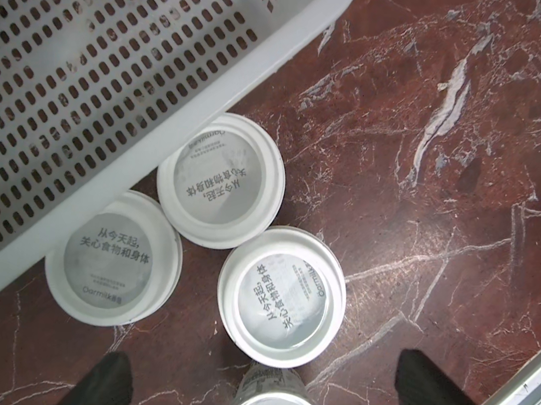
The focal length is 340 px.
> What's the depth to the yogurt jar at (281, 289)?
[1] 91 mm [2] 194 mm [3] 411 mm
[2]
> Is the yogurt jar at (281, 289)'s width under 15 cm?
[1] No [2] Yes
[2]
